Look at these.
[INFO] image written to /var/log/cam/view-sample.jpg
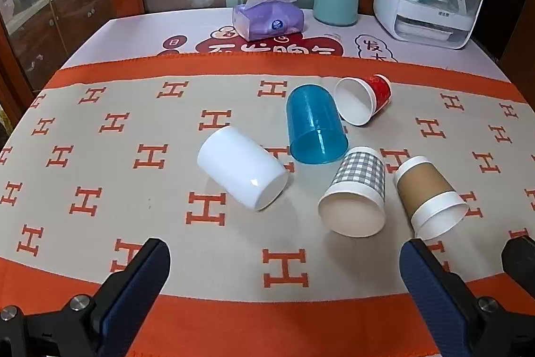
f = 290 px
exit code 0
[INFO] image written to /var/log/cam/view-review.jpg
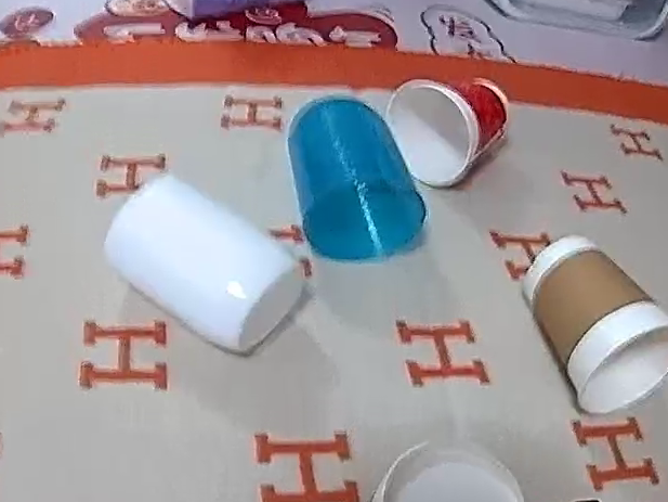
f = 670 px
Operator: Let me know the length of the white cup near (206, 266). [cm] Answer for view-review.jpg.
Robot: around 10.5 centimetres
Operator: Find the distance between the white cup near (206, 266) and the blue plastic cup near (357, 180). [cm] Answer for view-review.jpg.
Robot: around 10.3 centimetres
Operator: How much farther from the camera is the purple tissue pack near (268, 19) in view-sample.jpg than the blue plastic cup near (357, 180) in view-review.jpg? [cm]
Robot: 19.9 centimetres
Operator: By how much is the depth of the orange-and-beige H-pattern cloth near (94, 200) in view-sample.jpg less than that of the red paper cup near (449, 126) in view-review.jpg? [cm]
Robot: 10.3 centimetres
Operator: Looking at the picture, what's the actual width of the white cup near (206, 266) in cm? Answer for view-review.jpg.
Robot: around 6.2 centimetres
